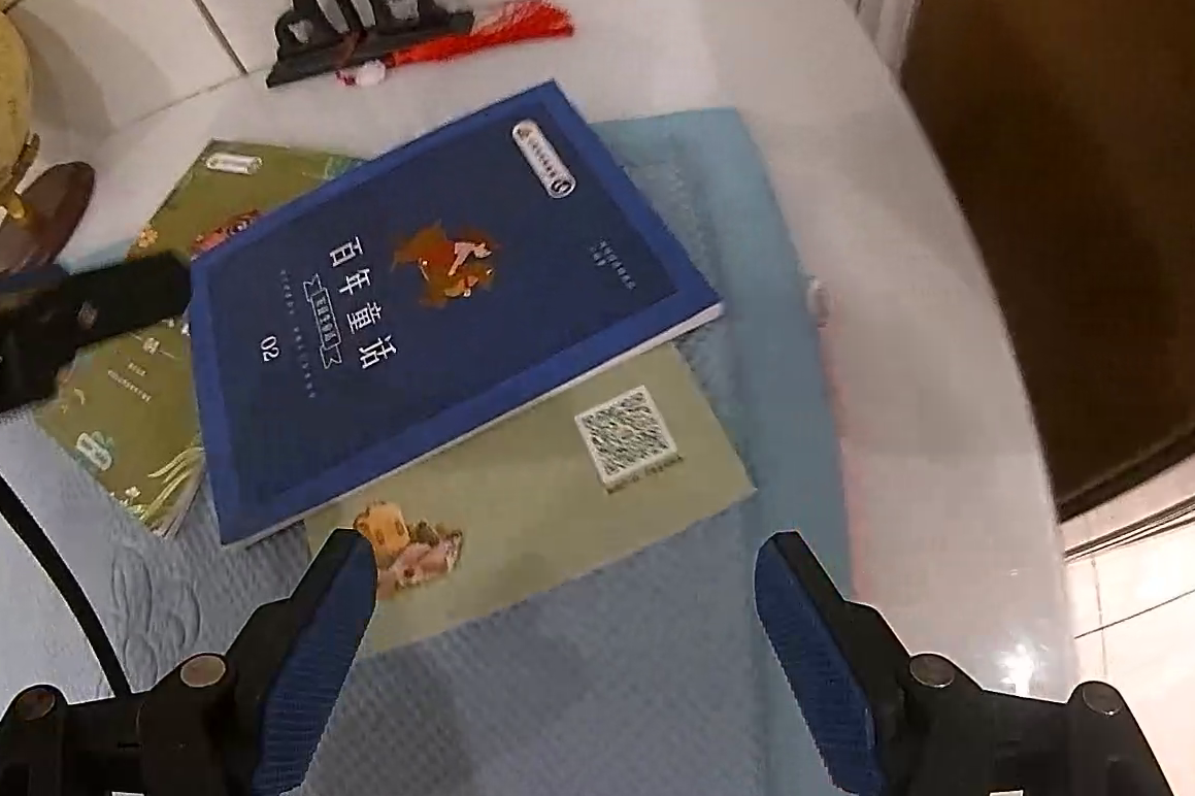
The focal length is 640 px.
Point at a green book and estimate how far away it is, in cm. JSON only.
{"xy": [132, 408], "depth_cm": 28.0}
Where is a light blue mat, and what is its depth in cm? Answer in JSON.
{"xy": [534, 758], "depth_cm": 18.9}
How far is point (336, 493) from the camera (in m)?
0.234
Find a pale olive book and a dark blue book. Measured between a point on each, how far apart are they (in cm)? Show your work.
Pale olive book: pixel (554, 501), depth ≈ 22.6 cm
Dark blue book: pixel (430, 305), depth ≈ 25.9 cm
Gap in the image plane ≈ 9.0 cm
Depth gap = 25.9 − 22.6 = 3.3 cm
Distance = √(gap in the image plane² + depth gap²) = √(9.0² + 3.3²) = 9.6 cm
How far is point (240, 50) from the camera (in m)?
0.401
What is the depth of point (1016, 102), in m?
0.272
